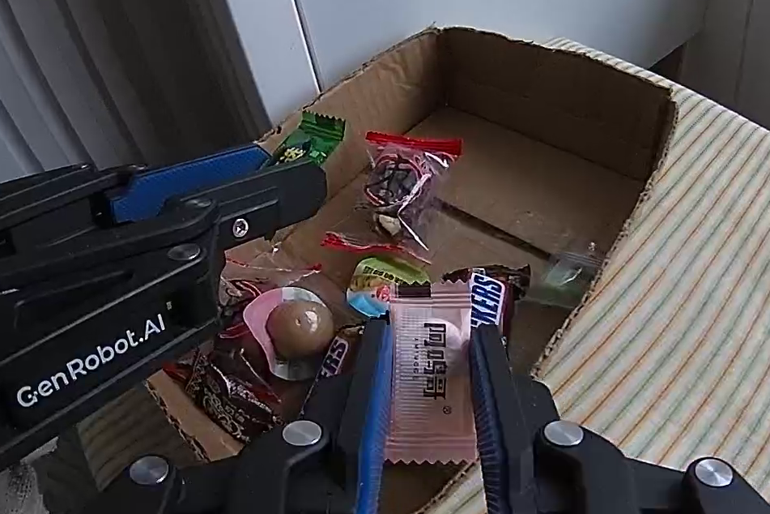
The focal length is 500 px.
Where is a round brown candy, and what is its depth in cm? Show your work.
Pixel: (298, 327)
Opposite edges: (269, 334), (332, 321)
Apparent span = √((332 − 269)² + (334 − 321)²) = 64 px
Physical span ≈ 2.7 cm
Depth = focal length × physical span ÷ apparent span = 500 × 2.7 ÷ 64 = 21.1 cm
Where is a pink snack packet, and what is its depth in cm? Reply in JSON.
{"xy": [432, 426], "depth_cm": 11.8}
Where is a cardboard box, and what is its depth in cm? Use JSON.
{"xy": [563, 136], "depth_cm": 29.4}
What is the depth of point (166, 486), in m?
0.060
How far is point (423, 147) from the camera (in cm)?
27.2
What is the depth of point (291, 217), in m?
0.142
